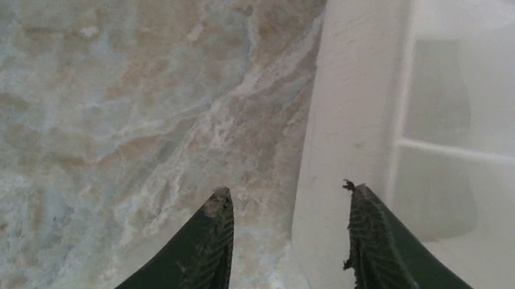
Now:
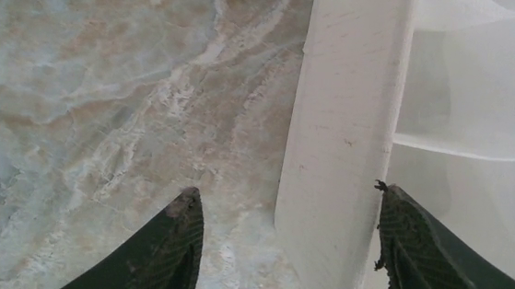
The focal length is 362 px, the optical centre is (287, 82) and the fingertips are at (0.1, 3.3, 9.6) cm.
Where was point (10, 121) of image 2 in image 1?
[64, 162]
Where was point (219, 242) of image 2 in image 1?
[267, 272]
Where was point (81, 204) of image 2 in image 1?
[132, 240]
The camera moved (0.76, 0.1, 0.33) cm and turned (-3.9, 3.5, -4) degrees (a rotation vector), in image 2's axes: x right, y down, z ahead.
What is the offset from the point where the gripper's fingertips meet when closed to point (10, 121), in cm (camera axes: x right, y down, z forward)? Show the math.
In image 1: (64, 162)
Lens distortion: small
With the camera's turn undone = (64, 162) rotated by (3.9, -3.5, 4) degrees = (31, 122)
Disparity in x = 31 − 10 = 21 px
Pixels from centre = 31 − 287 = -256 px
Depth = (focal length × move right − pixels from centre × move ahead) / disparity = (362 × 0.76 − (-256) × 0.33) / 21 = (275.12 − (-84.48)) / 21 = 359.6 / 21 = 17.1 cm
Right of the camera ≈ -13.3 cm
Down from the camera ≈ 1.9 cm
Offset = (right, down, depth) − fingertips = (-13.3, 1.9, 17.1) − (0.1, 3.3, 9.6) = (-13.4, -1.4, 7.5) cm
If I closed now, would that point be between the fingertips? no
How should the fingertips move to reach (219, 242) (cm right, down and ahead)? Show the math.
In image 1: (267, 272)
Lens distortion: small
With the camera's turn undone = (267, 272) rotated by (3.9, -3.5, 4) degrees = (234, 240)
Disparity in x = 234 − 219 = 15 px
Pixels from centre = 234 − 287 = -53 px
Depth = (focal length × move right − pixels from centre × move ahead) / disparity = (362 × 0.76 − (-53) × 0.33) / 15 = (275.12 − (-17.49)) / 15 = 292.61 / 15 = 19.5 cm
Right of the camera = (x − centre x) × depth / focal length = (219 − 287) × 19.5 / 362 = -3.7 cm
Down from the camera = (y − centre y) × depth / focal length = (242 − 82) × 19.5 / 362 = 8.6 cm
Offset = (right, down, depth) − fingertips = (-3.7, 8.6, 19.5) − (0.1, 3.3, 9.6) = (-3.8, 5.3, 9.9) cm
If I closed now, would that point be between the fingertips? no
